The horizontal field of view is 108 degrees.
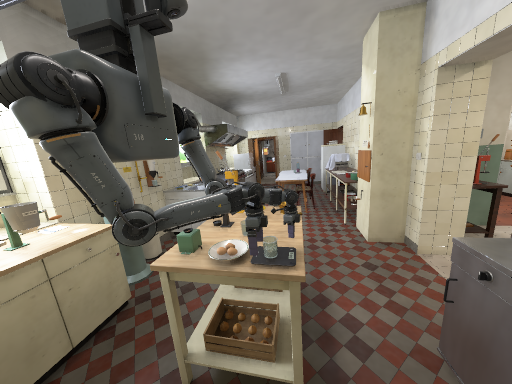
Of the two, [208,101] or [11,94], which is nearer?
[11,94]

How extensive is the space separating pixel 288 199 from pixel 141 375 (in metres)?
1.548

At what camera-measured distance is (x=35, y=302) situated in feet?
3.883

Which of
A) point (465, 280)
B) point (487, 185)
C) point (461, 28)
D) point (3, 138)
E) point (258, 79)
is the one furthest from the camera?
point (258, 79)

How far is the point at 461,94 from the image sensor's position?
190.7 centimetres

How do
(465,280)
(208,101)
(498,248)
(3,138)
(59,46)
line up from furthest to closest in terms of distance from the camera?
1. (208,101)
2. (59,46)
3. (3,138)
4. (465,280)
5. (498,248)

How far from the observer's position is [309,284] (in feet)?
6.425

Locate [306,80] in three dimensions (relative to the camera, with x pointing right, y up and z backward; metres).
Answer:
(1.110, 2.450, -4.098)

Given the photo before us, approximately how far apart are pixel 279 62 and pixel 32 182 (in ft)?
11.743

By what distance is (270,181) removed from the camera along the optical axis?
881.3 centimetres

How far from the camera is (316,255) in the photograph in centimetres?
247.4

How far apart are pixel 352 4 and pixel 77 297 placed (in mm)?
3706

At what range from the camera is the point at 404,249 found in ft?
8.044

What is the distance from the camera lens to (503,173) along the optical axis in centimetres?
418.6

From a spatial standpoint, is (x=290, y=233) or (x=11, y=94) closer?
(x=11, y=94)

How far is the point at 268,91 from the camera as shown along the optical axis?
464.4 centimetres

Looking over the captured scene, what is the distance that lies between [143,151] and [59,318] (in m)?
1.609

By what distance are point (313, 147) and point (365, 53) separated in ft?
14.763

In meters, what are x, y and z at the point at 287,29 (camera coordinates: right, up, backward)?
(0.390, 2.012, -2.310)

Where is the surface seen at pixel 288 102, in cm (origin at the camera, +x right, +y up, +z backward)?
(102.5, 282.2, -588.1)

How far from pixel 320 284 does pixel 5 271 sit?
233.1 centimetres

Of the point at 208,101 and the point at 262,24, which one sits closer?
the point at 262,24

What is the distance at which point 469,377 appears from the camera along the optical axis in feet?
3.118
